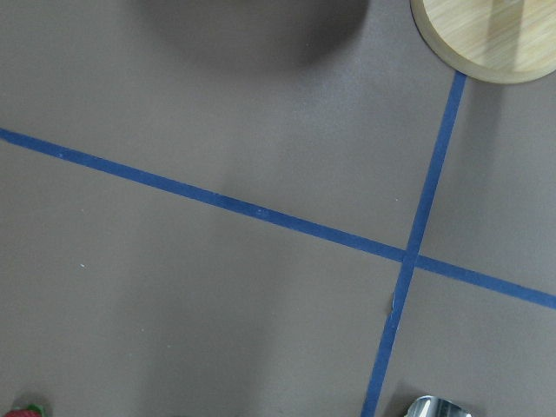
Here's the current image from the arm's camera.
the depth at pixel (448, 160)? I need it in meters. Close to 0.320 m.
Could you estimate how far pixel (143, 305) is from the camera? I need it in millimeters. The depth is 308 mm.
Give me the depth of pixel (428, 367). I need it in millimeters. Close to 304 mm.
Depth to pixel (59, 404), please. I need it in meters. I'd say 0.300 m.
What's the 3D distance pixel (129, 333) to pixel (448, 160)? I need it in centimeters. Approximately 28.2 cm.
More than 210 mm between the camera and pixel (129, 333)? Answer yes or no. Yes.
